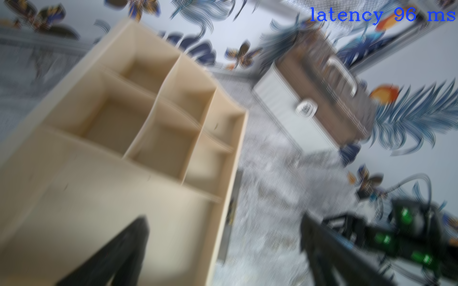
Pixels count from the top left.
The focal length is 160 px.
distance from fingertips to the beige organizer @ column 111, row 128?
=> The gap between the jaw tips and the beige organizer @ column 111, row 128 is about 14.2 cm.
